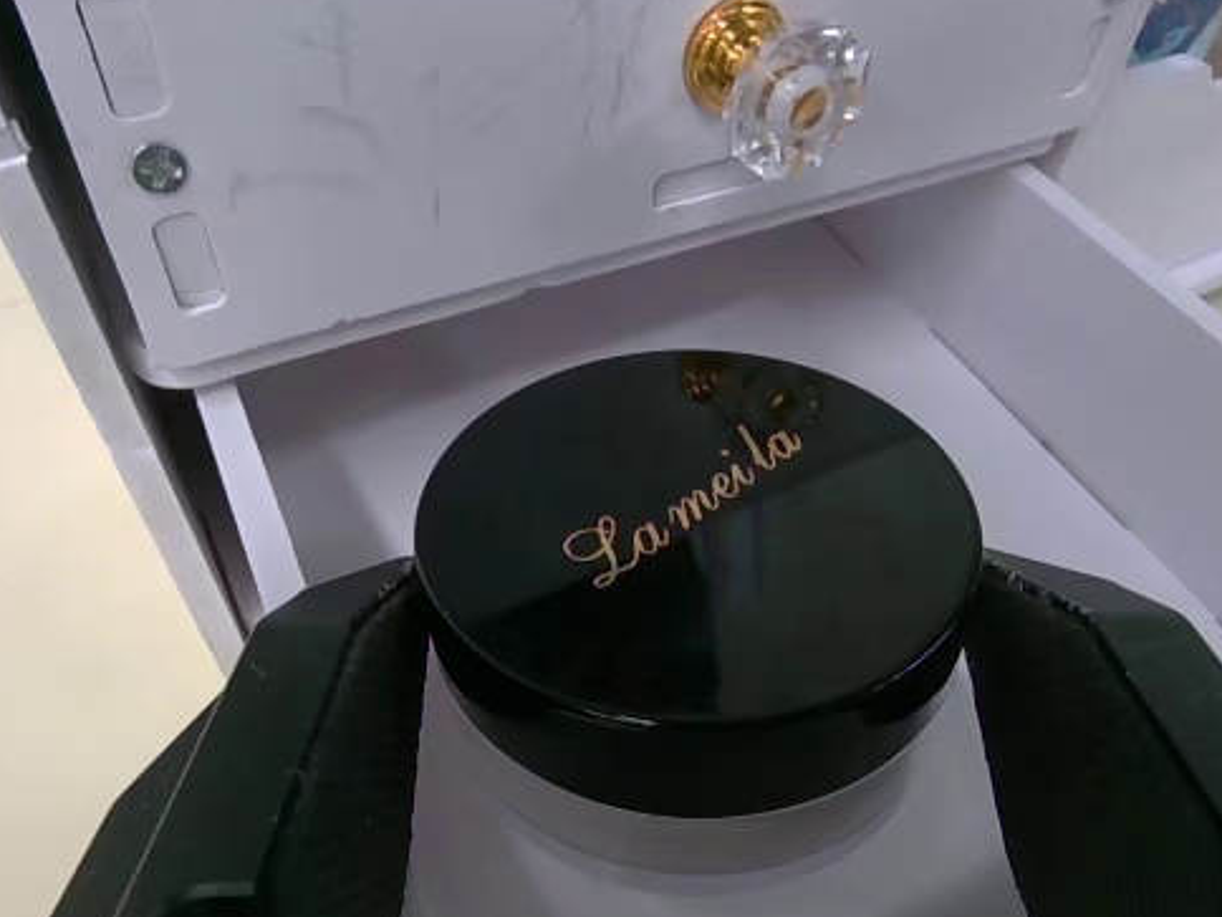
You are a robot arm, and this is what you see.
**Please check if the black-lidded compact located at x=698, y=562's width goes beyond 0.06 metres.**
no

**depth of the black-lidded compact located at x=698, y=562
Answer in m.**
0.09 metres

